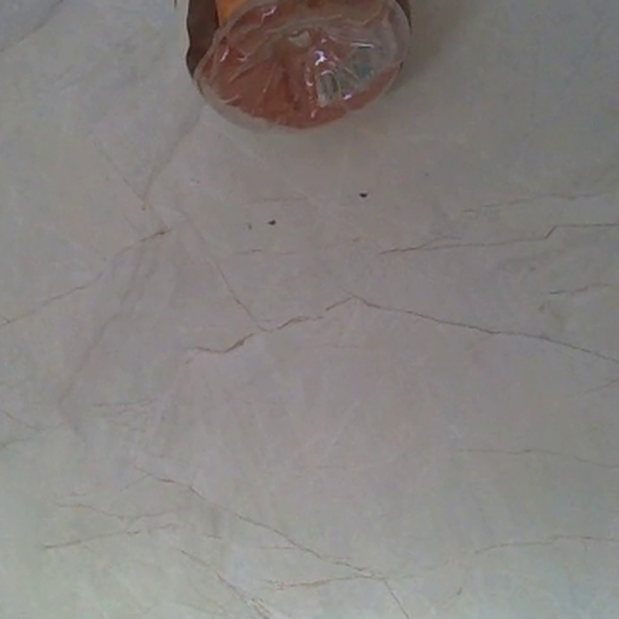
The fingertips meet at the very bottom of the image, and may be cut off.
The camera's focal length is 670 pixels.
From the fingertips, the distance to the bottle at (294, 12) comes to 12.7 centimeters.
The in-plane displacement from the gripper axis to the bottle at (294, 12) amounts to 0.2 centimeters left and 7.2 centimeters up.
